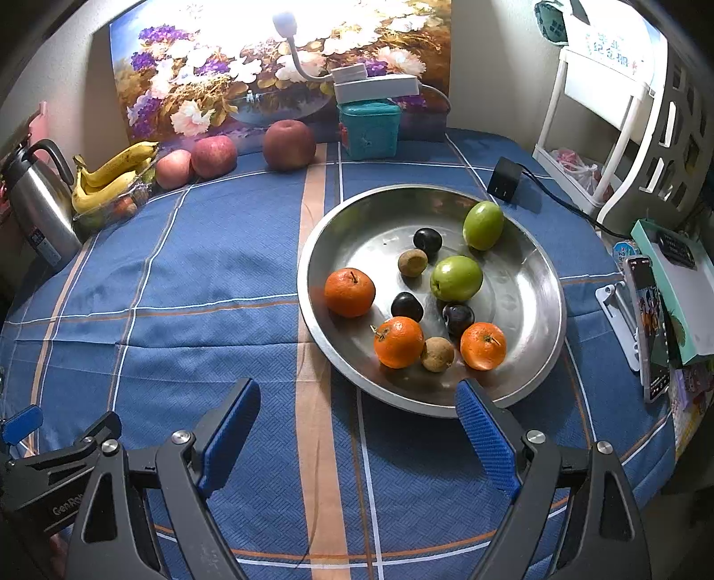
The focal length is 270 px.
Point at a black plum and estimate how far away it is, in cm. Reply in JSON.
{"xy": [405, 304], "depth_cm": 20.6}
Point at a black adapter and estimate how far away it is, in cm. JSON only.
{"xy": [507, 174], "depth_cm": 28.7}
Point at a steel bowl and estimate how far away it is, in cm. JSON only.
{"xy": [368, 230], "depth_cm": 27.2}
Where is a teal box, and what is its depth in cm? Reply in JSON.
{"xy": [368, 123], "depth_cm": 31.2}
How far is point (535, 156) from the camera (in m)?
0.460
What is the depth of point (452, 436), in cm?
17.1
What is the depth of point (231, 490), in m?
0.149
